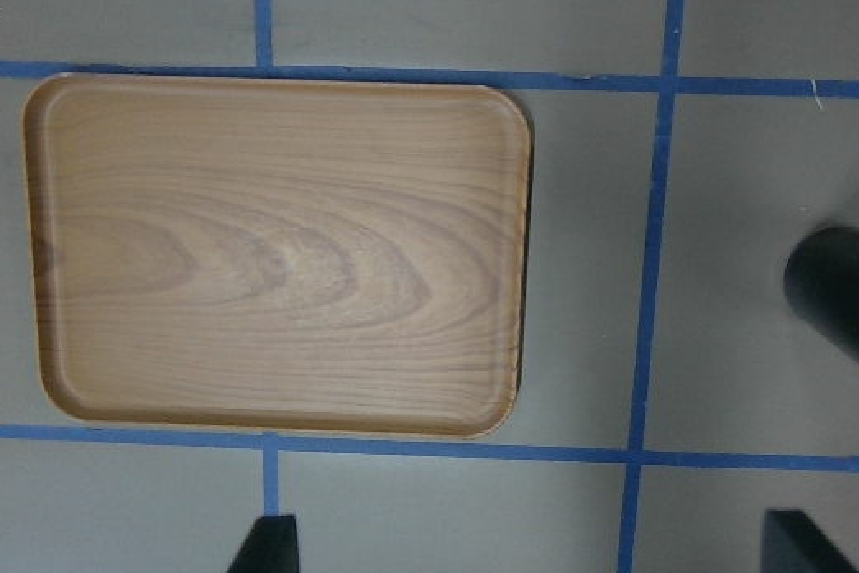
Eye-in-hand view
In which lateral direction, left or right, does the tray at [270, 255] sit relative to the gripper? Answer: Measured against the claw, the tray at [270, 255] lies left.
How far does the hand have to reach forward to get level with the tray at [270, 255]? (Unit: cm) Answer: The approach-axis offset between the TCP and the tray at [270, 255] is 32.0 centimeters.
